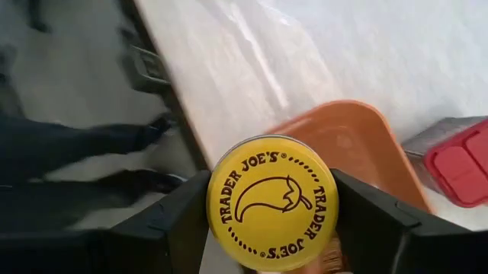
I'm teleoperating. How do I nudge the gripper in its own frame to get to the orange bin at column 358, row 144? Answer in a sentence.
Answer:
Shift 4.2 inches to the right, 1.7 inches down and 5.8 inches forward.
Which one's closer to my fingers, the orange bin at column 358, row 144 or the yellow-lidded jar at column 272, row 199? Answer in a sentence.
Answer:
Go with the yellow-lidded jar.
